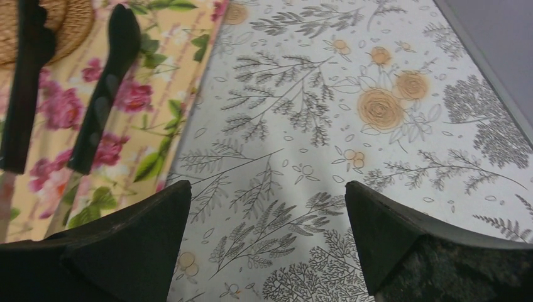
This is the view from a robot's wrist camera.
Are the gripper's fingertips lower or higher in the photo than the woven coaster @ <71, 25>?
lower
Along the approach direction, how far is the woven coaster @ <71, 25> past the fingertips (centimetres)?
14 centimetres
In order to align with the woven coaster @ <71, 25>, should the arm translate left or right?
left
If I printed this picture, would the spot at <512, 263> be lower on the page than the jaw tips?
yes
